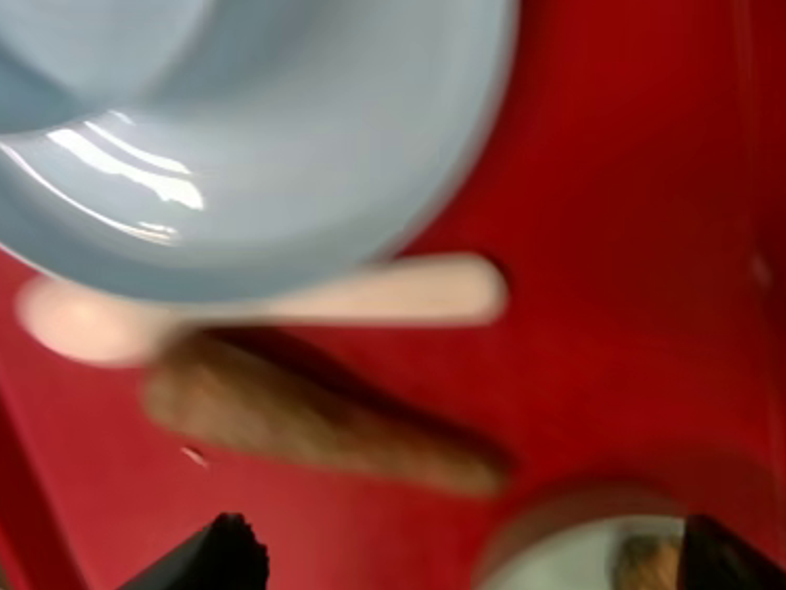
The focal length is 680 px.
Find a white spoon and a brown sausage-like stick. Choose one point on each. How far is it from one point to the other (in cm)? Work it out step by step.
White spoon: pixel (425, 291), depth ≈ 22.6 cm
Brown sausage-like stick: pixel (226, 398), depth ≈ 20.8 cm
Offset across the image ≈ 6.8 cm
Depth offset = 22.6 − 20.8 = 1.8 cm
Straight-line distance = √(offset across the image² + depth offset²) = √(6.8² + 1.8²) = 7.0 cm
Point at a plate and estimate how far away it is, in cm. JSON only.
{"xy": [230, 189], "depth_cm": 21.5}
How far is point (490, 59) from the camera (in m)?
0.196
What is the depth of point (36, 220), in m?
0.206
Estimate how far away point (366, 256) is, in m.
0.208
